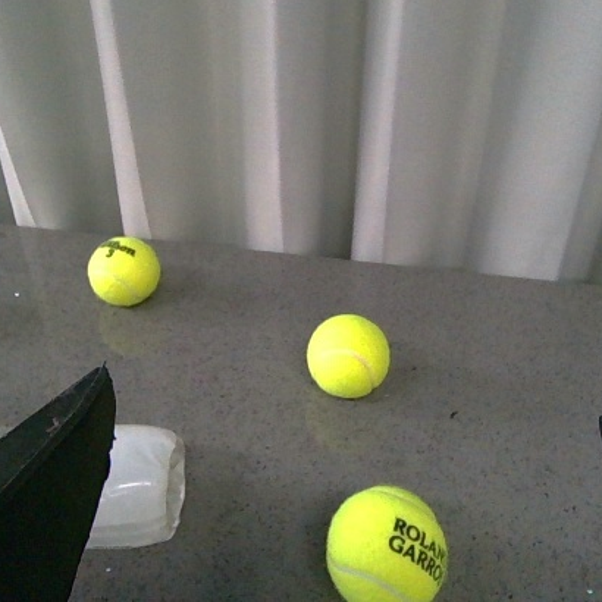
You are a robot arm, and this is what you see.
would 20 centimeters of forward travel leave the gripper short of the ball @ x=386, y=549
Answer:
no
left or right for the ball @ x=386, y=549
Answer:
right
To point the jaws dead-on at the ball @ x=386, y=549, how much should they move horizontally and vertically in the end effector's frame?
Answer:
right by 3.8 centimeters, down by 22.5 centimeters
